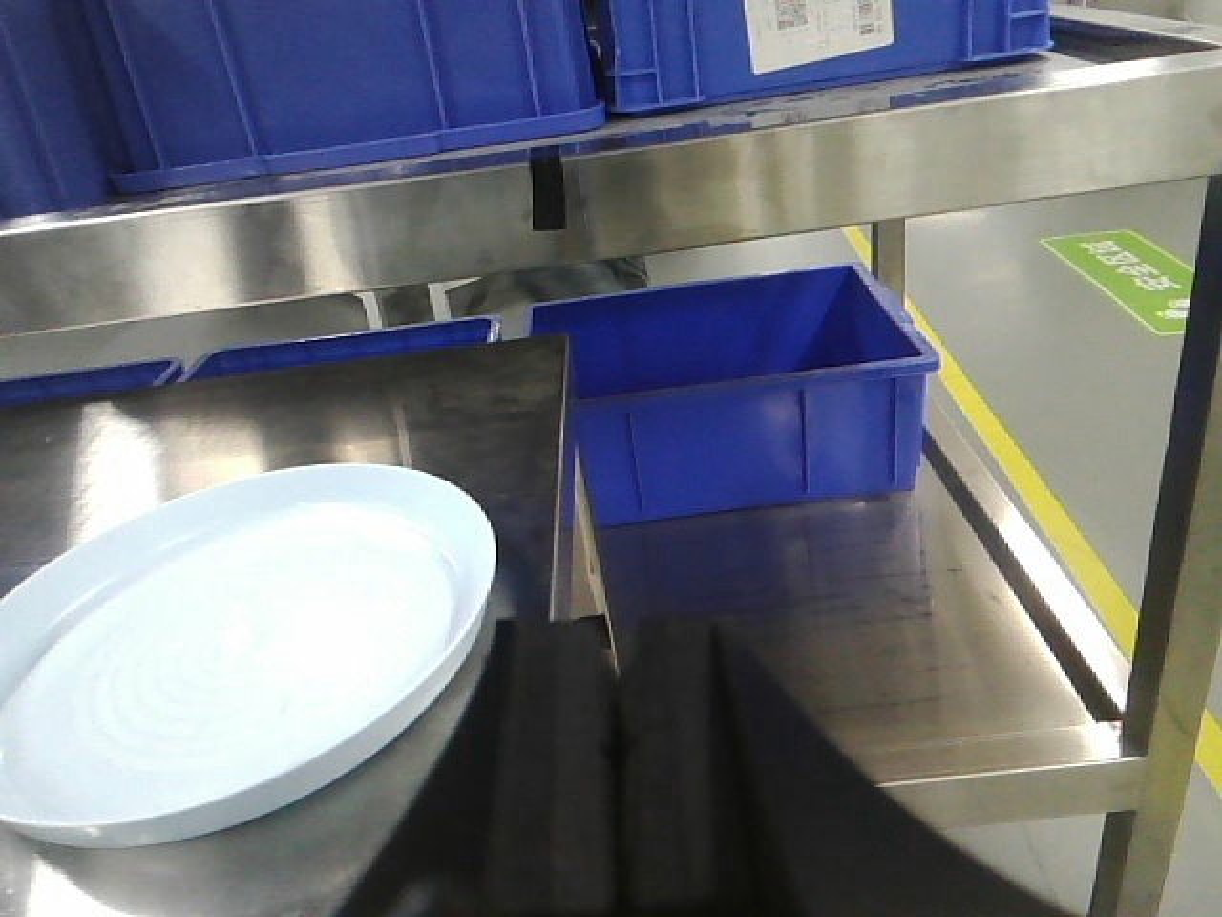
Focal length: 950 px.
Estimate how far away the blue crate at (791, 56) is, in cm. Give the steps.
Actual size ≈ 27.6 cm
Edge pixels: (604, 56), (1012, 56)
Size in the image = 1012 - 604 = 408 px
Distance = focal length · actual size / size in the image = 950 · 27.6 / 408 = 64.3 cm
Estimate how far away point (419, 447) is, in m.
0.465
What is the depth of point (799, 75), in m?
0.658
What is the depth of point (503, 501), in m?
0.407
